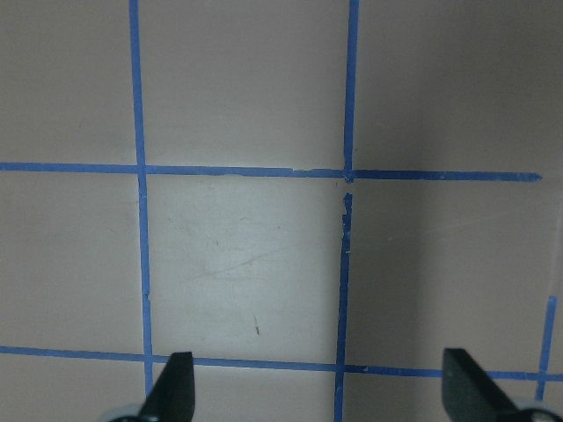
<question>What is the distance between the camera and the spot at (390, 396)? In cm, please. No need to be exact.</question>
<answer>50 centimeters</answer>
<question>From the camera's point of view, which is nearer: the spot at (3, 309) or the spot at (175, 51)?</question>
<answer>the spot at (175, 51)</answer>
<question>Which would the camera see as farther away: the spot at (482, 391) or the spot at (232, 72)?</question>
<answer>the spot at (232, 72)</answer>
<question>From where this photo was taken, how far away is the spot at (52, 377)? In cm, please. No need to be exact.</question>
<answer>53 centimeters</answer>
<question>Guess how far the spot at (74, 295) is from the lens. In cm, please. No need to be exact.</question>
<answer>50 centimeters</answer>
